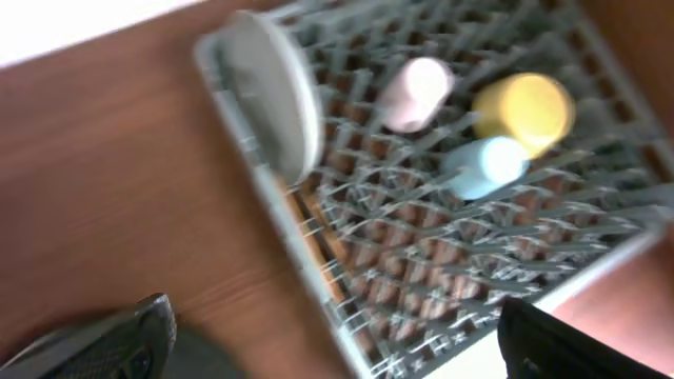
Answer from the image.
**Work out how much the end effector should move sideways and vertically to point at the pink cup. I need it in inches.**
right by 3.7, then up by 0.4

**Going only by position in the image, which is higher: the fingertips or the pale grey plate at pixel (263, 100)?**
the pale grey plate at pixel (263, 100)

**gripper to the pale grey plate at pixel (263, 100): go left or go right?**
left

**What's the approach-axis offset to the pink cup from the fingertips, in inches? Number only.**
13.4

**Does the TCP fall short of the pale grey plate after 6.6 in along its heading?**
yes

